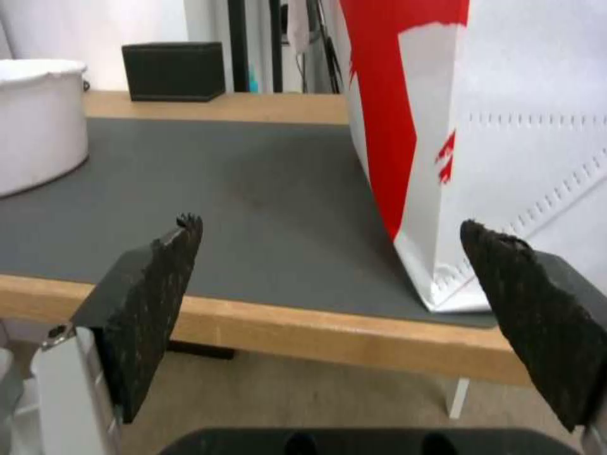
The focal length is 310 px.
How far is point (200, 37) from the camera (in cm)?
87.8
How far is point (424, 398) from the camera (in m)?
1.050
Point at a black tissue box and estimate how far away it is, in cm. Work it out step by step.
Pixel: (165, 71)
Edges: (126, 71), (223, 71)
Size in the image = 223 − 126 = 97 px
Actual size ≈ 22.8 cm
Depth = focal length × actual size ÷ size in the image = 310 × 22.8 ÷ 97 = 72.9 cm
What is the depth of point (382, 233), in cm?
30.2
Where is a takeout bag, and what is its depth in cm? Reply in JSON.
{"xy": [477, 97], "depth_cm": 17.6}
